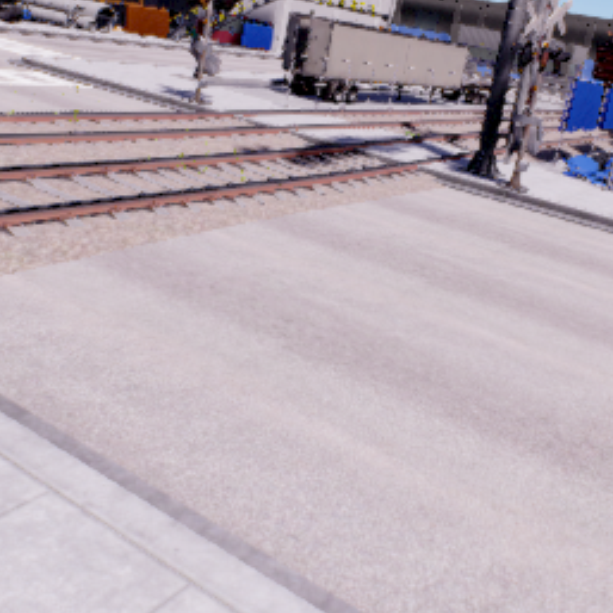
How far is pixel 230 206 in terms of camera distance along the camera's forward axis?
13780 mm

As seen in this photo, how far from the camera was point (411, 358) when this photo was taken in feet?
29.5

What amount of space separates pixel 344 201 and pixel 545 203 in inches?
230

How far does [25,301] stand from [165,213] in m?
4.11

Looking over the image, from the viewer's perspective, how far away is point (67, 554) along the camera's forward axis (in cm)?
494

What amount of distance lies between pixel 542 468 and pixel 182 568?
368 centimetres

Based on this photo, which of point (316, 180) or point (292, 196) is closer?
point (292, 196)

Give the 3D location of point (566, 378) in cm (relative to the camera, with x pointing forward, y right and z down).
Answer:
(917, 315, 81)

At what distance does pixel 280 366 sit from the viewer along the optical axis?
8.31 metres

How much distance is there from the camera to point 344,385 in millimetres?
8131

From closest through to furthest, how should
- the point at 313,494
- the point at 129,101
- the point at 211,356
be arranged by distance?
1. the point at 313,494
2. the point at 211,356
3. the point at 129,101

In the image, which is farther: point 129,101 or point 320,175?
point 129,101

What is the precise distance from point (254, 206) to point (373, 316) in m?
4.88

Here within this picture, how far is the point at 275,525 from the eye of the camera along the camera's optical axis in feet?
19.3

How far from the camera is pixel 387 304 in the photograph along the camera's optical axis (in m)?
10.6

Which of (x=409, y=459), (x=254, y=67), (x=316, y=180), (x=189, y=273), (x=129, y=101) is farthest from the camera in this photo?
(x=254, y=67)

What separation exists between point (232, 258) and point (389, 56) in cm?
3110

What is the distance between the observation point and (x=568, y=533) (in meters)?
6.30

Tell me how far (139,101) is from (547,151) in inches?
612

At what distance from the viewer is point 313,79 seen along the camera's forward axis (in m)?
35.8

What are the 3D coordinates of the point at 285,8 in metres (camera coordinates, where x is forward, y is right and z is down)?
(63.61, -1.79, -26.09)

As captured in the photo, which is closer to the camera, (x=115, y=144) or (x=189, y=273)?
(x=189, y=273)

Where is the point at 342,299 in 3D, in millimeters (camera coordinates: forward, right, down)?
(10493, 522, -160)
